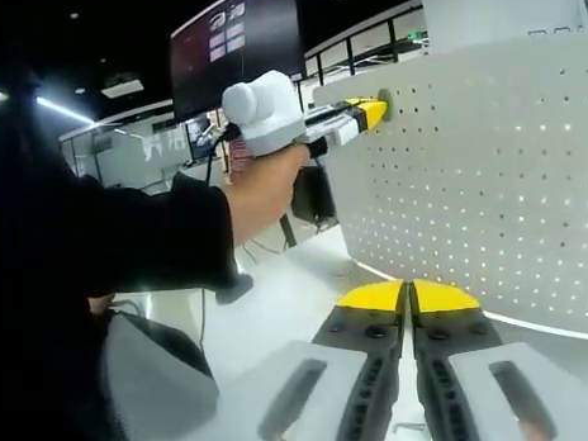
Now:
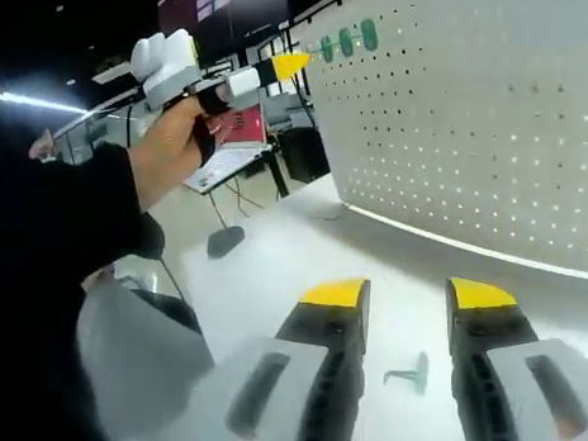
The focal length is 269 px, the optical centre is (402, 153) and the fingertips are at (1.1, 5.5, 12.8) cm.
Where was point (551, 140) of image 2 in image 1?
[558, 200]
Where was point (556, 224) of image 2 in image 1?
[560, 278]
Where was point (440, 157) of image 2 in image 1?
[448, 214]
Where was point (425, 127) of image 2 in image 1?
[435, 184]
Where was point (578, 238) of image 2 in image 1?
[580, 291]
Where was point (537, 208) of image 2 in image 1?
[542, 263]
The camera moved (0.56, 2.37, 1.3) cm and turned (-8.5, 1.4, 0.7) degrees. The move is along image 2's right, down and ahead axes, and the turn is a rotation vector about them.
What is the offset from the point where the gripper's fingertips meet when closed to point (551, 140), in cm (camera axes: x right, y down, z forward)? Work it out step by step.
Same point in image 1: (558, 200)
Lens distortion: too large to triangulate
Estimated depth ~ 23.8 cm
Right of the camera ~ 14.8 cm
Down from the camera ~ -1.4 cm
From the fingertips = (right, down, depth) - fingertips = (14.8, -1.4, 23.8) - (1.1, 5.5, 12.8) = (13.7, -6.9, 11.0) cm
Between the fingers? no
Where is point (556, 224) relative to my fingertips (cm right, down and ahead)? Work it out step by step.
Same point in image 1: (560, 278)
Lens distortion: too large to triangulate
Estimated depth ~ 26.4 cm
Right of the camera ~ 17.7 cm
Down from the camera ~ 8.2 cm
From the fingertips = (right, down, depth) - fingertips = (17.7, 8.2, 26.4) - (1.1, 5.5, 12.8) = (16.6, 2.7, 13.6) cm
Between the fingers? no
